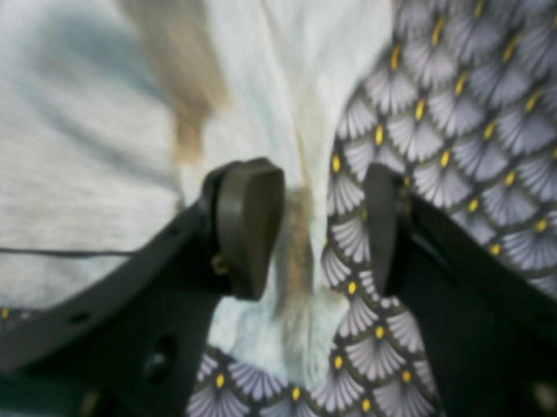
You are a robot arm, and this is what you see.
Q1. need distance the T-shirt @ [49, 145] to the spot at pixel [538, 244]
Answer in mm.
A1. They're about 264 millimeters apart.

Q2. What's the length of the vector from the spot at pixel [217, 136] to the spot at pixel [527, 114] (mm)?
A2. Approximately 173 millimeters.

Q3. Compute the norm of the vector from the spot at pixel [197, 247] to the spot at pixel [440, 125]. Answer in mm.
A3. Somewhere around 152 millimeters.

